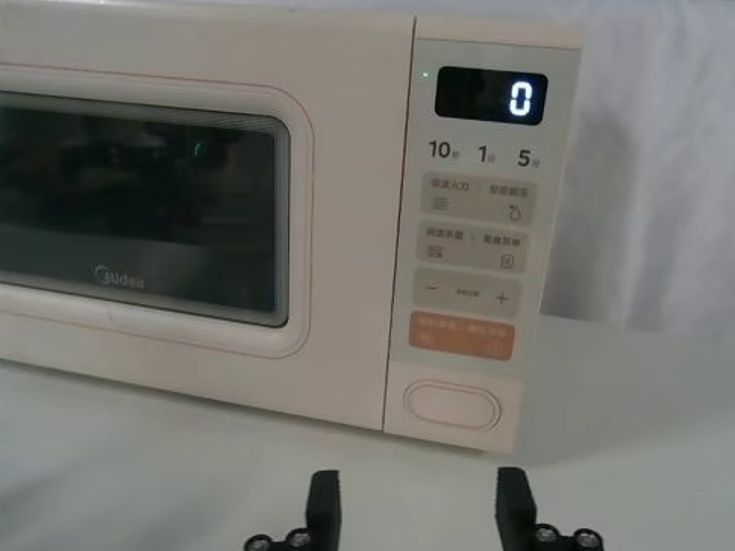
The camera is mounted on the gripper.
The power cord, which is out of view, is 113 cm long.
(1) The button at (453, 404) closer than 22 centimetres to the lens? Write 1 for yes and 0 for no.
Solution: 0
(2) Pixel (176, 486): more than 20 centimetres from the lens or not? Write 1 for yes and 0 for no.
Solution: 1
(3) Report the depth value at pixel (115, 8). [cm] No need to be exact.
Solution: 32
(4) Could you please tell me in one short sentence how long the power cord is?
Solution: The power cord is 113 cm long.
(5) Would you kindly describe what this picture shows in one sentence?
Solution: A pale Midea microwave with a lit display stands on a white surface, with two dark gripper fingers visible at the bottom edge of the picture.
(6) Compute the depth of pixel (268, 103) in camera coordinates. [cm] No need to be exact.
Solution: 32
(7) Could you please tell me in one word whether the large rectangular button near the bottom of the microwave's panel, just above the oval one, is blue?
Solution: Orange.
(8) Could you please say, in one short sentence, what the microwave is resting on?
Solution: The microwave is resting on a white surface.
